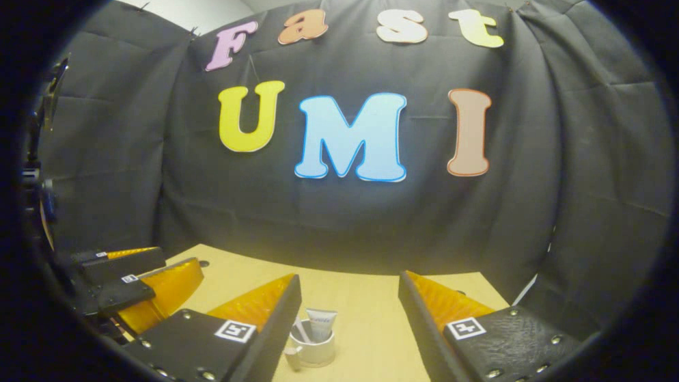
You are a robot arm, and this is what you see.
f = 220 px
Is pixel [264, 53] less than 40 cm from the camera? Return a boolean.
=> False
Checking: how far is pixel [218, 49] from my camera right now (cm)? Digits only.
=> 77.1
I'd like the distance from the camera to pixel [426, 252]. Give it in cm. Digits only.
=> 69.4
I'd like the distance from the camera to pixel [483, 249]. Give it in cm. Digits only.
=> 65.1
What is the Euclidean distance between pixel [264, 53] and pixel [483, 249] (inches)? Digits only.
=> 48.6
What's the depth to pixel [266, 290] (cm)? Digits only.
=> 12.4
